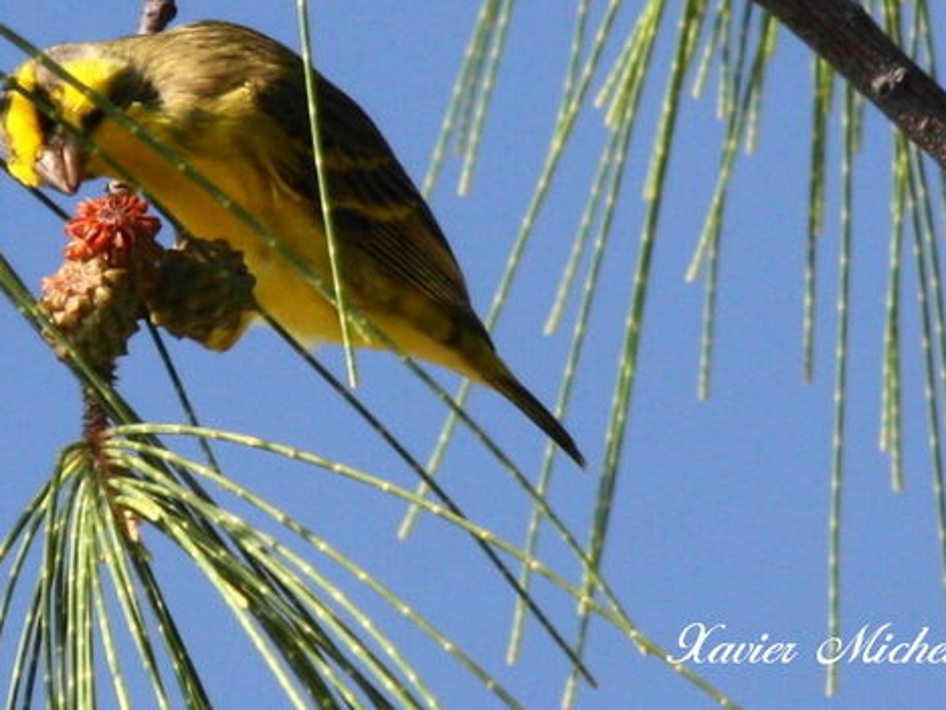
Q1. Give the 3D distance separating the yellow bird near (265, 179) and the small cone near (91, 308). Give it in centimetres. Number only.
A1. 16.7

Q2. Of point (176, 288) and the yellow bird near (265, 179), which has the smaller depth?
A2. point (176, 288)

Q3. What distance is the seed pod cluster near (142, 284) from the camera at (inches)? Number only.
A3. 19.0

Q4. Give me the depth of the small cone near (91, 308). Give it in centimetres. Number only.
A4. 47.1

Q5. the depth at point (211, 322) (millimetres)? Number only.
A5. 486

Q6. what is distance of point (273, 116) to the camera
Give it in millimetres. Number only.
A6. 652

